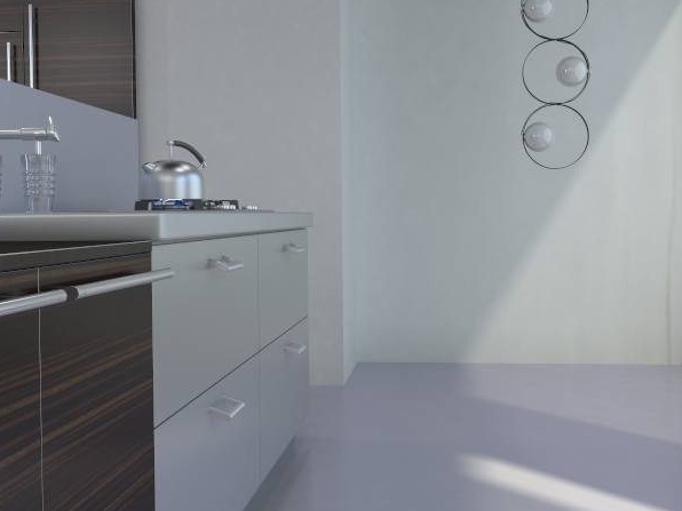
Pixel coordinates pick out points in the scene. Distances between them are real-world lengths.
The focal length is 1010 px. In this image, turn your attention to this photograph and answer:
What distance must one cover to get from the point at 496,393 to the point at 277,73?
1.99 m

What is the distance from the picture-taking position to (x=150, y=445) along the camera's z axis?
1.92m

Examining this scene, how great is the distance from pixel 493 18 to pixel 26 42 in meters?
2.68

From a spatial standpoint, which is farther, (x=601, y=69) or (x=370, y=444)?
(x=601, y=69)

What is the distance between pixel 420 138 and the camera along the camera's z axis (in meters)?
6.10

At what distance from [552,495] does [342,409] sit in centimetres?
158

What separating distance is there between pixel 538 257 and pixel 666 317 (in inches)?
32.1

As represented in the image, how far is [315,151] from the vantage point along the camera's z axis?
530 cm

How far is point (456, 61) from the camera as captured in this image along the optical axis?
6.06 meters

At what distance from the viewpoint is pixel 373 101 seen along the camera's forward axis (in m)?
6.12

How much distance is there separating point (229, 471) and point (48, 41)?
347cm

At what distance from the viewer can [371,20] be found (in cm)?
610

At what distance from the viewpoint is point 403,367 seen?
19.6 ft

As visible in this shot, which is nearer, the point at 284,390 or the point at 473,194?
the point at 284,390

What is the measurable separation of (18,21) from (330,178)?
1.87 meters

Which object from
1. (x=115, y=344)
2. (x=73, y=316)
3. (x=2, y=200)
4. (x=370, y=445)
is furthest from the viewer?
(x=370, y=445)

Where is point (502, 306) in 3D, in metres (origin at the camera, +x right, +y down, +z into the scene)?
(0.97, 0.31, 6.09)

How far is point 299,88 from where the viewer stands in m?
5.30

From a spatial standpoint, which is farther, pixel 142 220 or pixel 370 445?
pixel 370 445

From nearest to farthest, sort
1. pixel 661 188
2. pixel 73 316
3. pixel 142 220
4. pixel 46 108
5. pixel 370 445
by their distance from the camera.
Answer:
pixel 73 316 → pixel 142 220 → pixel 46 108 → pixel 370 445 → pixel 661 188

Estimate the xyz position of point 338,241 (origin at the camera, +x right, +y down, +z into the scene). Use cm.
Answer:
(-2, -7, 531)

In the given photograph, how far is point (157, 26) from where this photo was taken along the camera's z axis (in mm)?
5363

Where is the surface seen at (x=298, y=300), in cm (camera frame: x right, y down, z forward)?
(-16, 17, 384)
